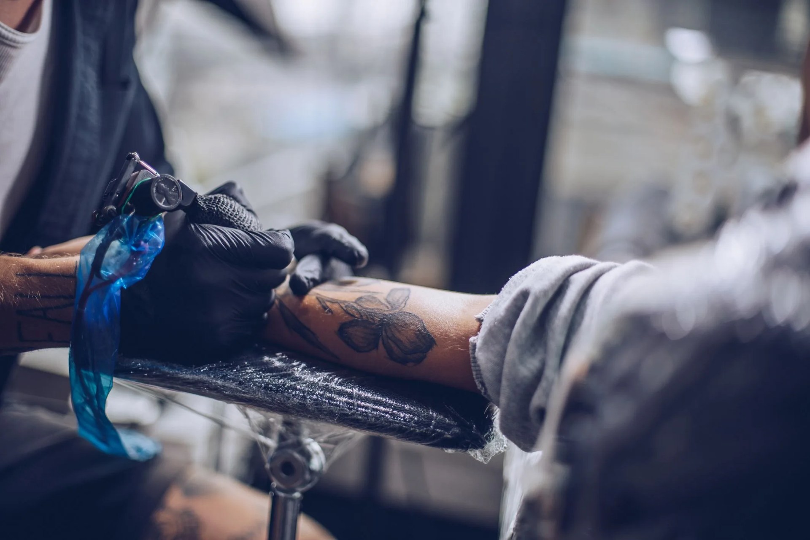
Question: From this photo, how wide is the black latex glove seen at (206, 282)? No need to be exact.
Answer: 11 centimetres

